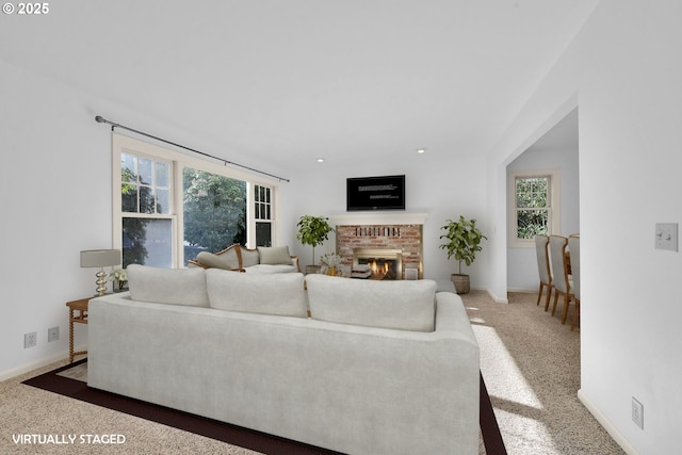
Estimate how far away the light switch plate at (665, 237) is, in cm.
131.1
